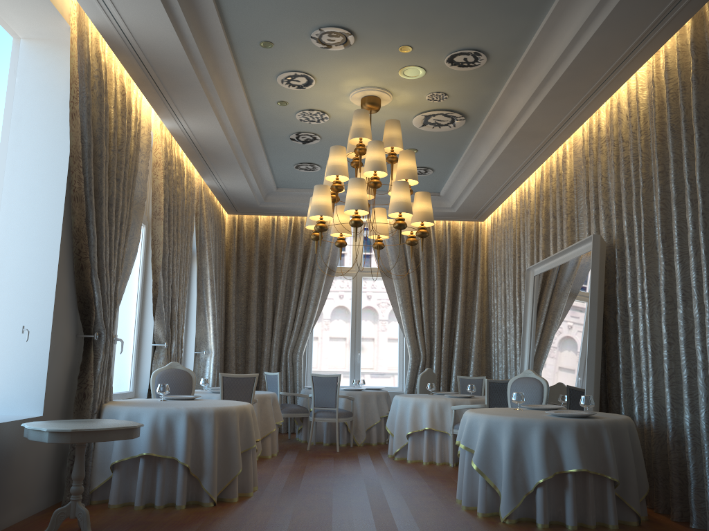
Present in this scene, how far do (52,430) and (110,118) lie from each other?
3202 mm

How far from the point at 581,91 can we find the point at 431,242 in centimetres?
579

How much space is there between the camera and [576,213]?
24.8ft

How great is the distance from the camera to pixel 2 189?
17.3 ft

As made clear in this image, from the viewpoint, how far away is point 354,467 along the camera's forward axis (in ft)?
24.6

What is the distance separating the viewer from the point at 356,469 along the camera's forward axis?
291 inches

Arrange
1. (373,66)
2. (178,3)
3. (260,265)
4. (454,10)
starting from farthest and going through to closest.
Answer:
(260,265) → (373,66) → (454,10) → (178,3)

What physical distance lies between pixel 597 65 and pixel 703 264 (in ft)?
7.05

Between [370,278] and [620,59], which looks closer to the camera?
[620,59]

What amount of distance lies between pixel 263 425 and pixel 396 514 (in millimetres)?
3414

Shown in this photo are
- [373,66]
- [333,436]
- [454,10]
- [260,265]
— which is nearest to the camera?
[454,10]

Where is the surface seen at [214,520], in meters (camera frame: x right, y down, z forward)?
(-1.10, 2.00, 4.82)

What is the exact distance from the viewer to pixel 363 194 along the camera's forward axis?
6235mm

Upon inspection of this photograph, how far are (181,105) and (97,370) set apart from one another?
3.07m

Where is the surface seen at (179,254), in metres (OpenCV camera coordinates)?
(-2.36, -0.15, 8.28)

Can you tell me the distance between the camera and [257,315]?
1171cm

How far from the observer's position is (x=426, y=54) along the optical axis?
615 centimetres

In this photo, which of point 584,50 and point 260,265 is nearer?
point 584,50

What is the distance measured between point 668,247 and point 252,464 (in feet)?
14.4

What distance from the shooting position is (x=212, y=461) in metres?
5.34

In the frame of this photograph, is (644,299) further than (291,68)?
No

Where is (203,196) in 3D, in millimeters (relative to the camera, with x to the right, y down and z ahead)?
(-2454, -1118, 9961)

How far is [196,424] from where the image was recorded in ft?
17.7
